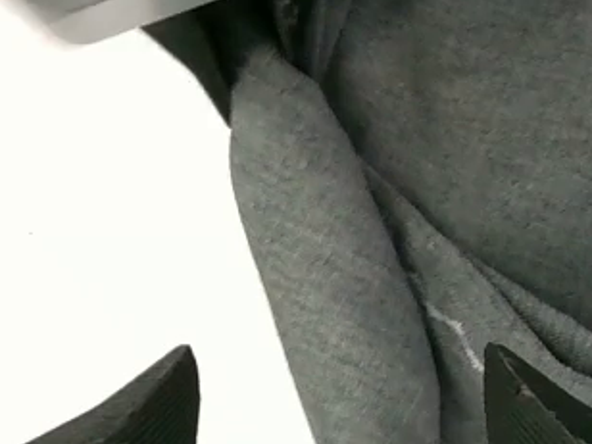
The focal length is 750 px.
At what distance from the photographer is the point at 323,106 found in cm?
23.4

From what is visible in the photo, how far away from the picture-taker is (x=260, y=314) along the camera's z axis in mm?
264

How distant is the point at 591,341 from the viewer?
0.22m

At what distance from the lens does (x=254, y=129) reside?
0.23 meters

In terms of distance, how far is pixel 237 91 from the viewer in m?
0.23

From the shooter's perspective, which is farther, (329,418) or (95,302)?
(95,302)

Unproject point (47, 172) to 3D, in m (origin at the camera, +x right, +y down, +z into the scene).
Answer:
(-0.097, -0.019, 0.302)

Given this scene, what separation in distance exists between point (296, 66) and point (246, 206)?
0.05m

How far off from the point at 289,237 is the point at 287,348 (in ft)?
0.12

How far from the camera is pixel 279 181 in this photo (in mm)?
226

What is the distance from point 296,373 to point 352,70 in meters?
0.10

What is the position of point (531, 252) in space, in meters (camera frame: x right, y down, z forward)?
(0.073, 0.010, 0.229)

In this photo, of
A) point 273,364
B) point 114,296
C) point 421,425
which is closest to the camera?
point 421,425

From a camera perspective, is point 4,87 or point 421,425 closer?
point 421,425

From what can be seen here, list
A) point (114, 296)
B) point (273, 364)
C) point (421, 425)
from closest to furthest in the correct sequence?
point (421, 425) → point (273, 364) → point (114, 296)

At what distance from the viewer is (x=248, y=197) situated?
0.23 meters

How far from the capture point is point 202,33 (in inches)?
8.52

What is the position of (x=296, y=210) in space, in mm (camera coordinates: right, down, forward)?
(1, -3, 224)

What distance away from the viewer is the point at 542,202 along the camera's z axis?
22.9cm

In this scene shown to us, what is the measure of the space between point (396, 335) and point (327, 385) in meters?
0.03

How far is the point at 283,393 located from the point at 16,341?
4.56 inches

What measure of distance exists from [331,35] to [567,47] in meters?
0.08

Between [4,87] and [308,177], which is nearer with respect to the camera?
[308,177]
